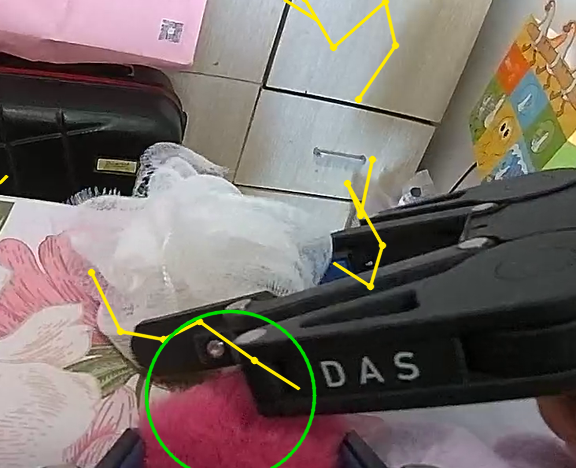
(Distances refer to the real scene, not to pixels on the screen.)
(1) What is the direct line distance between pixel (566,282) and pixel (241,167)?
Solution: Roughly 921 mm
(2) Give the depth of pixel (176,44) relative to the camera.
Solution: Roughly 669 mm
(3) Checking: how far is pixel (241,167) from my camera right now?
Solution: Roughly 1000 mm
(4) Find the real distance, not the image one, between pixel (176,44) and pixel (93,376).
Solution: Roughly 565 mm
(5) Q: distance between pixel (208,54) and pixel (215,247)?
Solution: Roughly 744 mm
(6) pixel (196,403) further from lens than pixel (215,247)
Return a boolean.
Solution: False
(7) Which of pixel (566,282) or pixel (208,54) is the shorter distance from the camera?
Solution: Pixel (566,282)
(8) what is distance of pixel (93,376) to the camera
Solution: Roughly 179 mm
